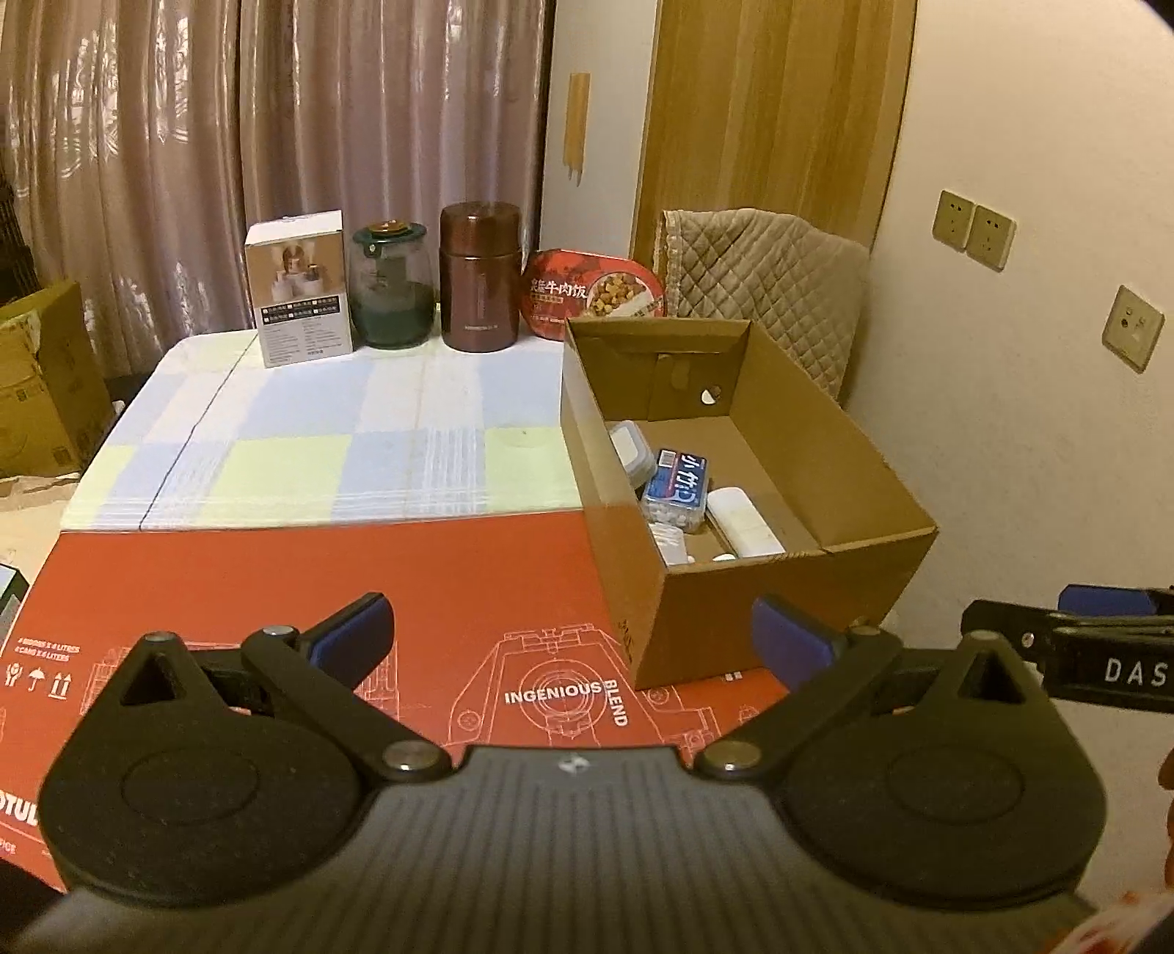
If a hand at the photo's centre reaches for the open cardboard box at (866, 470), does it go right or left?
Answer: right
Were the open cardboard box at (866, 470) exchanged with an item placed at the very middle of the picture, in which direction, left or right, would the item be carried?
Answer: right
